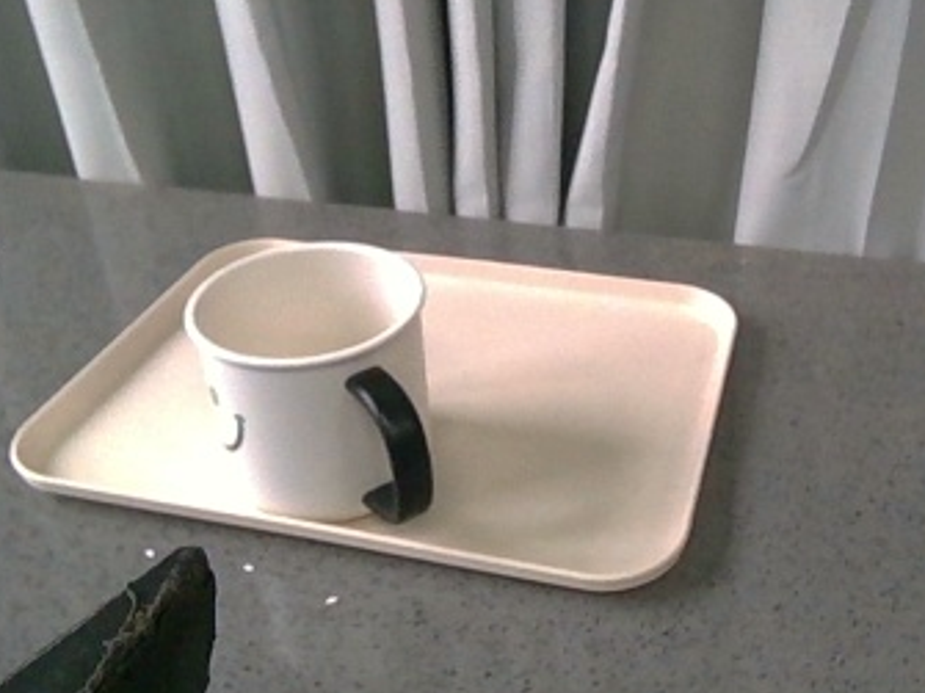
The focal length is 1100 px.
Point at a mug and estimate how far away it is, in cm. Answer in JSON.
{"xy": [307, 332], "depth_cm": 49.3}
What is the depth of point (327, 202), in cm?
73.0
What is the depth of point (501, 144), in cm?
68.0
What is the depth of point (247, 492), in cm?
46.9
